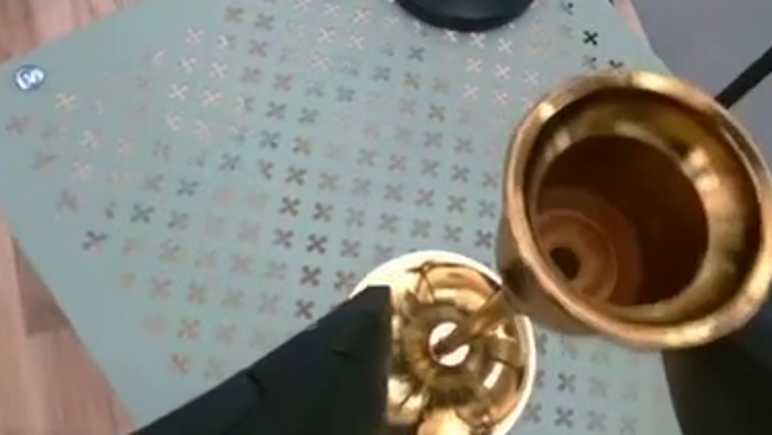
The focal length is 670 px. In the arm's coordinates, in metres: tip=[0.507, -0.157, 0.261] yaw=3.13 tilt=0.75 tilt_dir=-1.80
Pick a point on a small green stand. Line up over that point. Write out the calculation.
Small green stand: pixel (178, 139)
Where the gripper would land: (433, 382)
Offset right in the image ≈ -0.089 m
Offset up in the image ≈ 0.079 m
Image right, in the arm's axes = (cos(yaw), sin(yaw)) = (cos(3.13), sin(3.13)) = (-1.000, 0.012)
Image up, in the arm's axes = (-sin(yaw), cos(yaw)) = (-0.012, -1.000)
Move = offset right × image right + offset up × image up = -0.089 × (-1.000, 0.012) + 0.079 × (-0.012, -1.000) = (0.088, -0.080) m
Goal = tip + move = (0.507, -0.157) + (0.088, -0.080) = (0.595, -0.237) m
Distance to move = √(0.088² + (-0.080)²) = 0.119 m
Lined up to begin with (within 0.02 m)? 0.119 ≥ 0.02, so no
